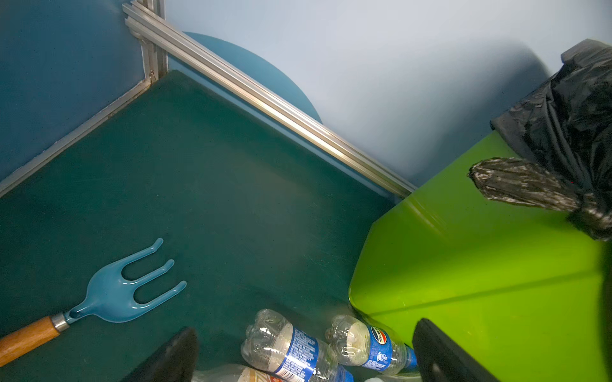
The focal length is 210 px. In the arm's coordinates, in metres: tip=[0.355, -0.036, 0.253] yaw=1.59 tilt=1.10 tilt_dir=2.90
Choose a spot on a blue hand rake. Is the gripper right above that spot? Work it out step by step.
Blue hand rake: pixel (126, 290)
Spot straight below the gripper: (214, 350)
Error right in the image ≈ -0.113 m
Error up in the image ≈ 0.056 m
Image right, in the arm's axes = (cos(yaw), sin(yaw)) = (cos(1.59), sin(1.59)) = (-0.019, 1.000)
Image up, in the arm's axes = (-sin(yaw), cos(yaw)) = (-1.000, -0.019)
Move = error right · image right + error up · image up = -0.113 · (-0.019, 1.000) + 0.056 · (-1.000, -0.019) = (-0.054, -0.114) m
Target = tip + move = (0.355, -0.036) + (-0.054, -0.114) = (0.301, -0.150) m
Length of the move = √((-0.054)² + (-0.114)²) = 0.126 m
Lined up (within 0.02 m)? 0.126 ≥ 0.02, so no
